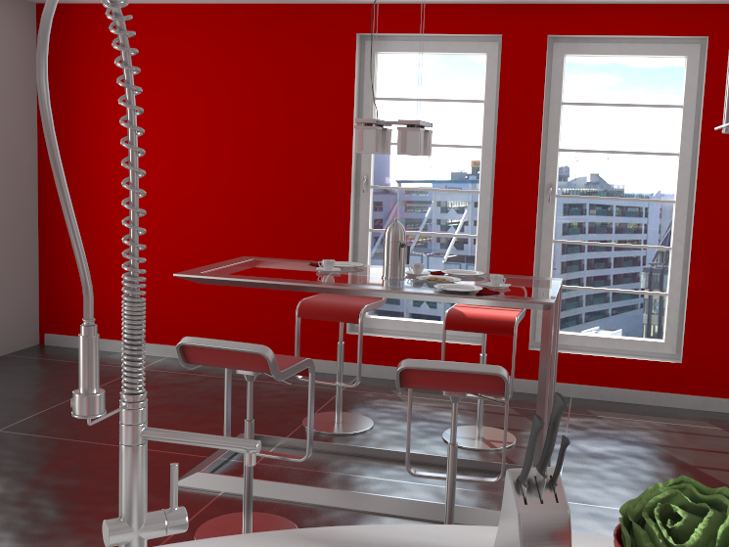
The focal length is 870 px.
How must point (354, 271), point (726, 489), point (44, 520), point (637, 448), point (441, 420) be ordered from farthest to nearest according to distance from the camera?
1. point (441, 420)
2. point (637, 448)
3. point (354, 271)
4. point (44, 520)
5. point (726, 489)

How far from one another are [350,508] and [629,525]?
8.63 ft

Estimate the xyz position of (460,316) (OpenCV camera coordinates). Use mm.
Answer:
(521, 234, 4695)

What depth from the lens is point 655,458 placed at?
15.3 feet

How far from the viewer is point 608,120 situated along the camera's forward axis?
5.70 m

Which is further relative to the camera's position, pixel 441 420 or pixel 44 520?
pixel 441 420

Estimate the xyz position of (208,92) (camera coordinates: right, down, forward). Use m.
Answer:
(-1.12, -1.31, 6.30)

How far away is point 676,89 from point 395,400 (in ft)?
8.95

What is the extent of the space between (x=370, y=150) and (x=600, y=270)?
2543 mm

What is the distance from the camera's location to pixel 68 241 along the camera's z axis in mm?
6746

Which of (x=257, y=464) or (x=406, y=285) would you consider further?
(x=257, y=464)

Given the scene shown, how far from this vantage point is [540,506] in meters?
1.38

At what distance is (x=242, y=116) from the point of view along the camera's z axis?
625 cm

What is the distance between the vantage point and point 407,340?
241 inches

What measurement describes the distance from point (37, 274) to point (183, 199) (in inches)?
54.2

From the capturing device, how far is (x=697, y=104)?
5544 mm

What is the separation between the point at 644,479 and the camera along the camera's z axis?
4.34 metres

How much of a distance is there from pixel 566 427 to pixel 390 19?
2932 millimetres

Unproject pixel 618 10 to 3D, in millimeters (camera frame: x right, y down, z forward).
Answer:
(1631, -1687, 5484)

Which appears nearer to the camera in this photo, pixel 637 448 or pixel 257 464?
pixel 257 464

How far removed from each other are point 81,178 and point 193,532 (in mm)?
3811

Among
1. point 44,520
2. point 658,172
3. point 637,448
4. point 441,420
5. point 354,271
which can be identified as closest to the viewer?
point 44,520

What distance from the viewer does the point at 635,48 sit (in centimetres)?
558
